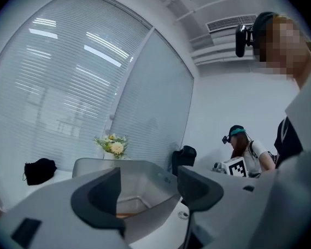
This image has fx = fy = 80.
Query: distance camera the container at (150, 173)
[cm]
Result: The camera is 40.7 cm from the container at (150, 173).
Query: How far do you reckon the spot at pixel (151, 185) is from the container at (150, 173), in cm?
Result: It comes to 6.6 cm.
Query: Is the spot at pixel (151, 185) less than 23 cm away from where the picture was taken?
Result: no
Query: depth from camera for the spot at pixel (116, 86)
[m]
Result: I'd estimate 0.537 m.
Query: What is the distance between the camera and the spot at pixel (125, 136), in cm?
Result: Estimated at 62.0 cm.
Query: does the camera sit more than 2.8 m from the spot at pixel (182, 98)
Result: no
